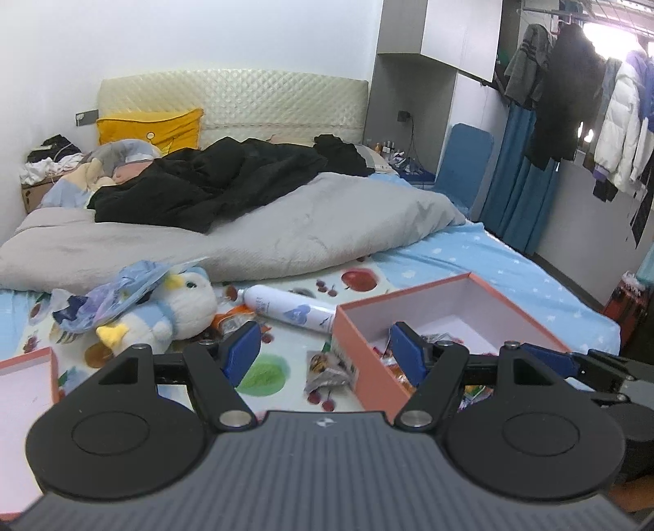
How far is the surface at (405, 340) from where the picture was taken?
0.13 meters
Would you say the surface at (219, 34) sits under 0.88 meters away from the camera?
no
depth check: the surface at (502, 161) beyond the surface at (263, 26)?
yes
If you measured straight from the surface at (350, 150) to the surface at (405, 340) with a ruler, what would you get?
1.52 meters
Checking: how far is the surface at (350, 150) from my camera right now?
1.53 meters
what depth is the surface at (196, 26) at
1.37 meters
